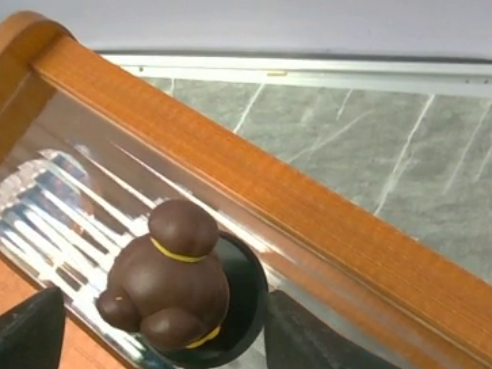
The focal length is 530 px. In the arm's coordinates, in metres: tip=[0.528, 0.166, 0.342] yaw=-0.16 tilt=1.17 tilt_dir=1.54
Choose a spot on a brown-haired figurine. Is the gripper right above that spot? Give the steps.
Brown-haired figurine: pixel (167, 290)
Spot straight below the gripper: (160, 300)
Gap right in the image: about 0.009 m
Gap up in the image: about -0.002 m
Image right, in the arm's axes = (cos(yaw), sin(yaw)) = (cos(-0.16), sin(-0.16)) = (0.987, -0.159)
Image up, in the arm's axes = (-sin(yaw), cos(yaw)) = (0.159, 0.987)
Move = gap right * image right + gap up * image up = 0.009 * (0.987, -0.159) + (-0.002) * (0.159, 0.987) = (0.009, -0.003) m
Goal = tip + move = (0.528, 0.166) + (0.009, -0.003) = (0.537, 0.163) m
Length of the move = sqrt(0.009^2 + (-0.003)^2) = 0.009 m
Lined up (within 0.02 m)? 0.009 < 0.02, so yes
